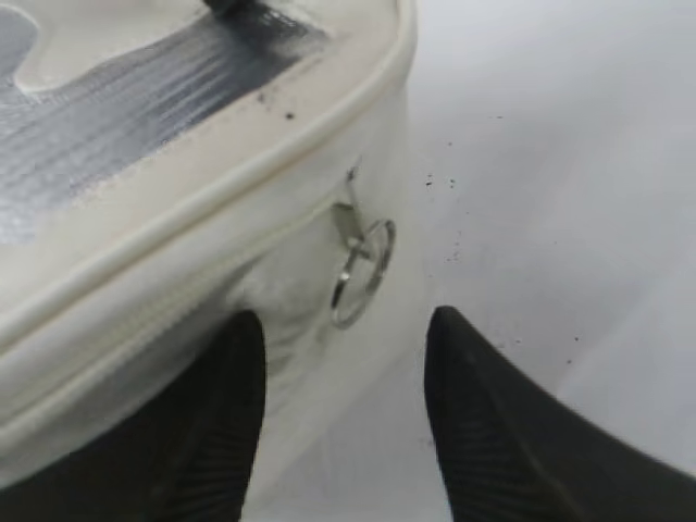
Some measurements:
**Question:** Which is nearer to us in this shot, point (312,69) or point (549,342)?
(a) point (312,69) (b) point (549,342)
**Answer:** a

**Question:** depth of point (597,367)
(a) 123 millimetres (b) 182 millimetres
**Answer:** b

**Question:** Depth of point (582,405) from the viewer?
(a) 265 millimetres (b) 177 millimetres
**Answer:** b

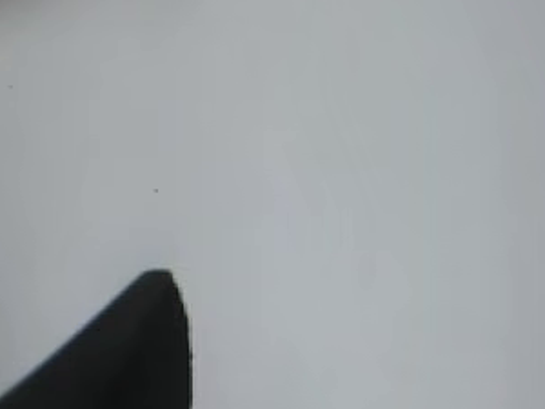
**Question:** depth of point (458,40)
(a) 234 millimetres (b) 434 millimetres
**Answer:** b

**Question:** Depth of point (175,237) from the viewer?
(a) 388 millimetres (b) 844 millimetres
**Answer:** a

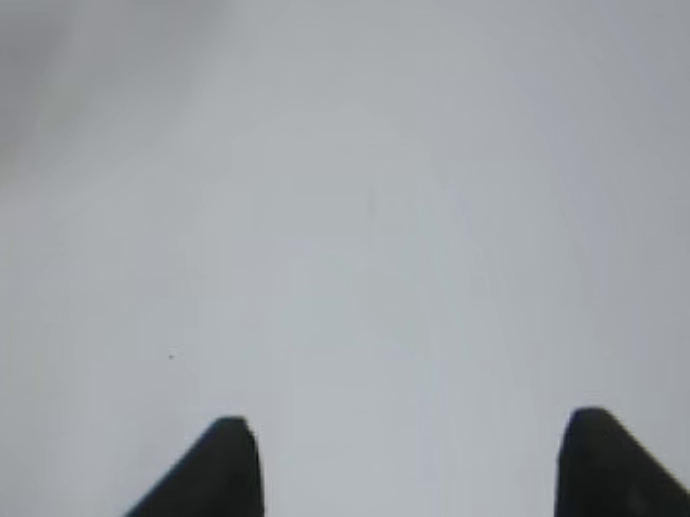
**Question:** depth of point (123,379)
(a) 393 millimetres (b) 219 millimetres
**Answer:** a

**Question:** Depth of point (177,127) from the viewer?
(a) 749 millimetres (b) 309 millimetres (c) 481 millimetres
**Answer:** c

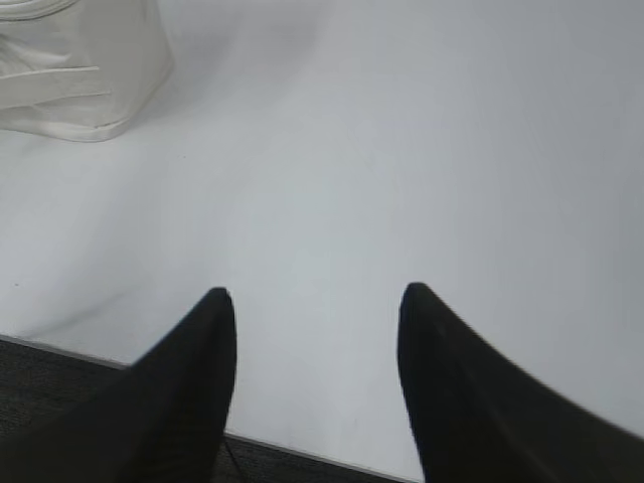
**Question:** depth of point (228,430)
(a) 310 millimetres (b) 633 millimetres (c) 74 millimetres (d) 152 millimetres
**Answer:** a

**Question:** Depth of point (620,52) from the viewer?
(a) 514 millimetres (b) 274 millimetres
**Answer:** a

